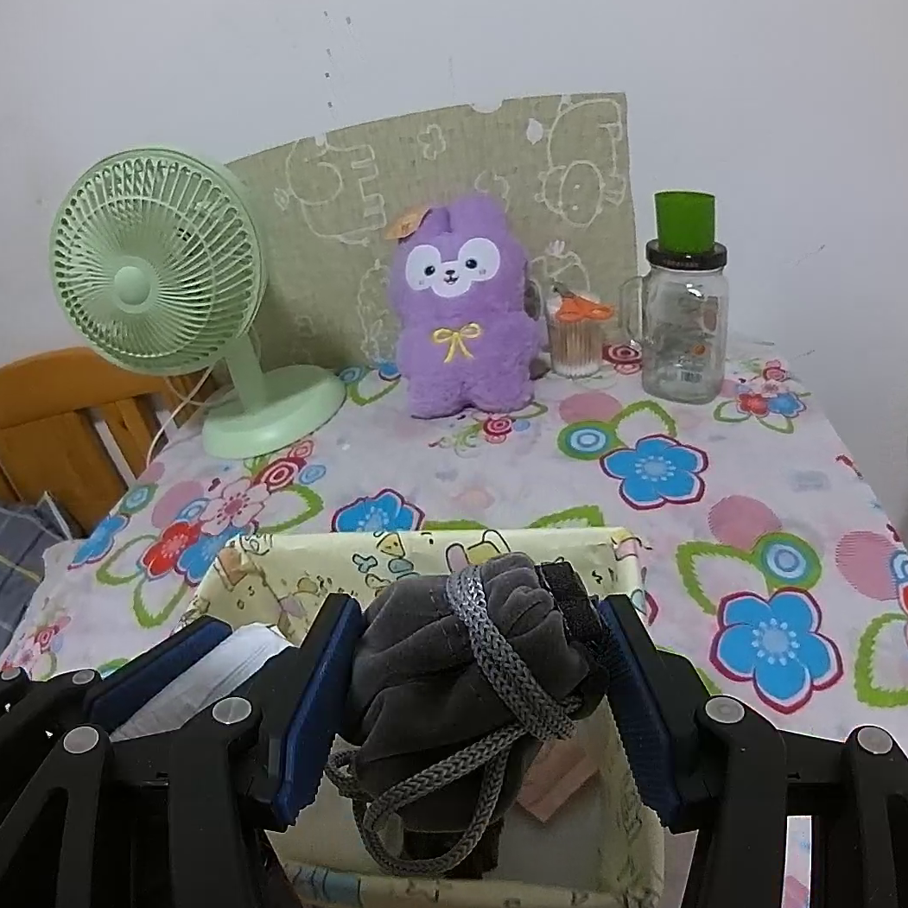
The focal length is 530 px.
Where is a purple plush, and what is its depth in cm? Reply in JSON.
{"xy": [469, 338], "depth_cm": 46.2}
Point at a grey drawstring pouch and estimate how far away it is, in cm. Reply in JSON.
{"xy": [469, 669], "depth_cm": 9.5}
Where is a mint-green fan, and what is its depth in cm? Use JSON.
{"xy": [157, 263], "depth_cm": 34.3}
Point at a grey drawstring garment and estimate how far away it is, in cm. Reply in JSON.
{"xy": [541, 716], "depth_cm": 9.0}
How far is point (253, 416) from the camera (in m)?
0.523
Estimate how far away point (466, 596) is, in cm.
10.0
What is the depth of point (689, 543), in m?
0.326
